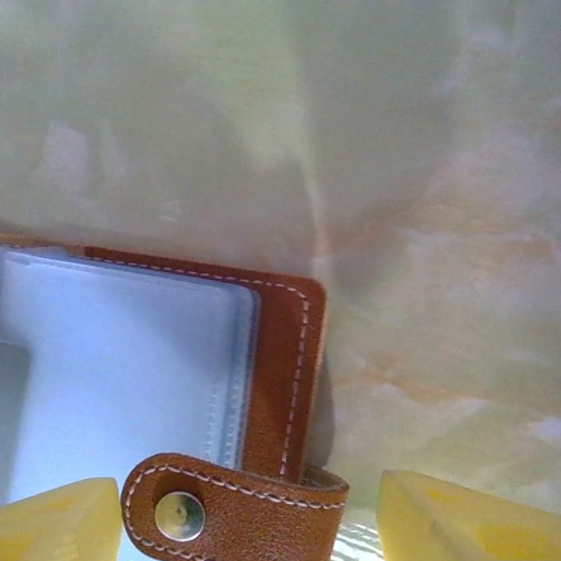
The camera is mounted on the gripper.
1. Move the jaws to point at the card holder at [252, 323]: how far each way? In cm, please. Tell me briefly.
0.1 cm right and 2.6 cm up.
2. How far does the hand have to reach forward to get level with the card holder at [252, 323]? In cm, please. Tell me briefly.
Approx. 2.1 cm.
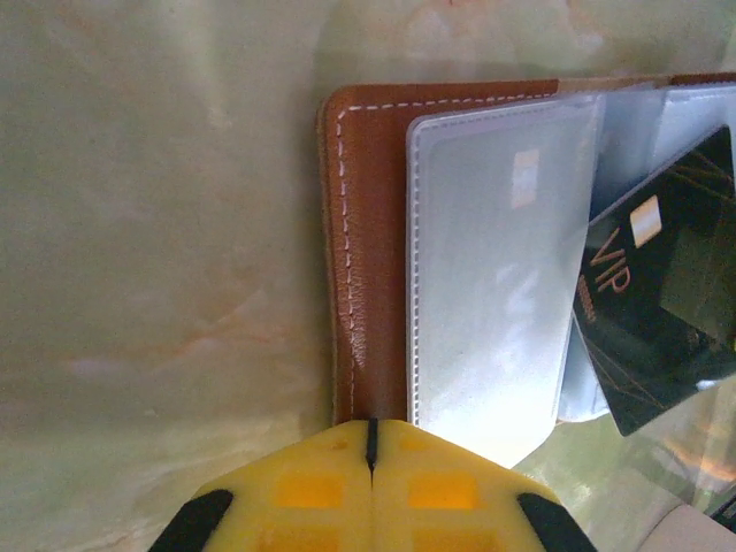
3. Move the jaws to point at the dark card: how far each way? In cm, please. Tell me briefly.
7.5 cm right and 0.9 cm up.
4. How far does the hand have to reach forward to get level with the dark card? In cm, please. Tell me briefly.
Approx. 3.4 cm.
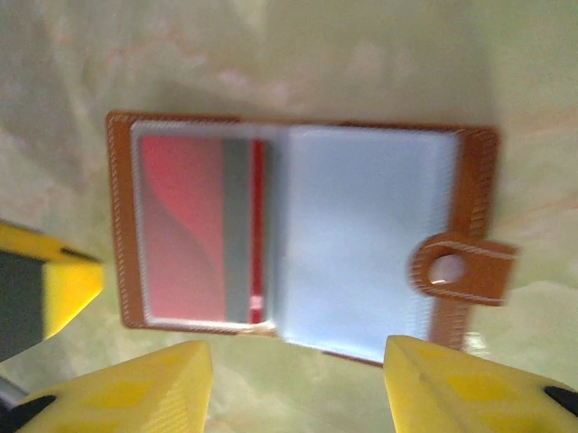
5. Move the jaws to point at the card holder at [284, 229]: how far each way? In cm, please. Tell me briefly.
0.5 cm left and 0.5 cm up.
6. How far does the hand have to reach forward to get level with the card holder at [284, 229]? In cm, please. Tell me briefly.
Approx. 6.3 cm.
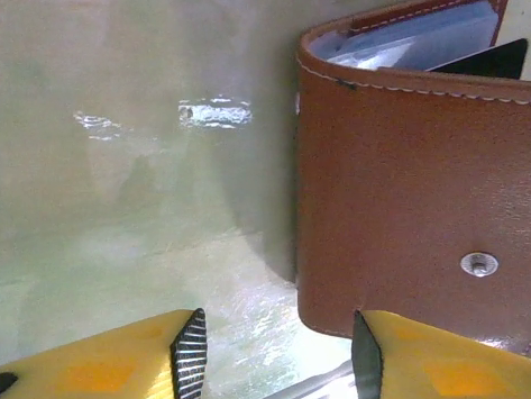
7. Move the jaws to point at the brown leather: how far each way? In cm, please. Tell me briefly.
3.3 cm right and 2.3 cm up.
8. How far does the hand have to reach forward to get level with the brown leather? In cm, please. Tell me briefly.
Approx. 1.9 cm.
